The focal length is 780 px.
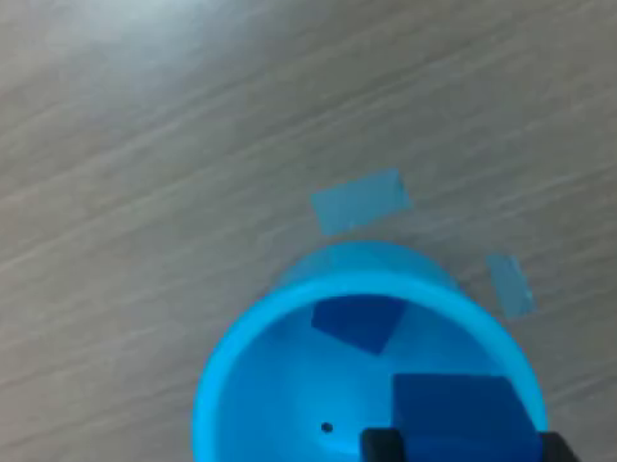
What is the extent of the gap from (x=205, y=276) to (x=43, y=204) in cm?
6.6

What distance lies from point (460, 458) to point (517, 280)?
0.154 m

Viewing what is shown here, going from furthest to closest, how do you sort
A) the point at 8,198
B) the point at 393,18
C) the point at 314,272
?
the point at 8,198 > the point at 393,18 > the point at 314,272

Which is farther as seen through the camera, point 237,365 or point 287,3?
point 287,3

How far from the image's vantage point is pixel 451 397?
0.160 m

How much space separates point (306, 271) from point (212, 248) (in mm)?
60

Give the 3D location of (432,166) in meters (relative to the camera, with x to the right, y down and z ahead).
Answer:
(0.044, -0.023, 0.280)

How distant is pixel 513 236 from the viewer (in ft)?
0.932

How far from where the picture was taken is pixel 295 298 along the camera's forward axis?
21.9cm

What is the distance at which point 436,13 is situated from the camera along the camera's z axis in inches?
10.57

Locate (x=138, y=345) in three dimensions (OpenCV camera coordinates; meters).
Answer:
(-0.065, 0.044, 0.304)

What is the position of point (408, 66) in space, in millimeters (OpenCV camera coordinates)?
(35, -58, 273)

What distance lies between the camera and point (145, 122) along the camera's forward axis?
28.4 centimetres

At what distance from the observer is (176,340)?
30.2 cm

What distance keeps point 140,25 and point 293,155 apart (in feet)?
0.233

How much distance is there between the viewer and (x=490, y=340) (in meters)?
0.215

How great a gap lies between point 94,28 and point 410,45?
0.112 meters

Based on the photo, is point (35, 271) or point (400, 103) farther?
point (35, 271)

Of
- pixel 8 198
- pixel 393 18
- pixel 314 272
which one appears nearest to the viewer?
pixel 314 272

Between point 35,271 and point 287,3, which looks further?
point 35,271

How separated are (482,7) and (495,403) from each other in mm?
158

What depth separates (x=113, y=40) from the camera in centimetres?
27.8

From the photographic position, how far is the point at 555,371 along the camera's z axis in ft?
0.966
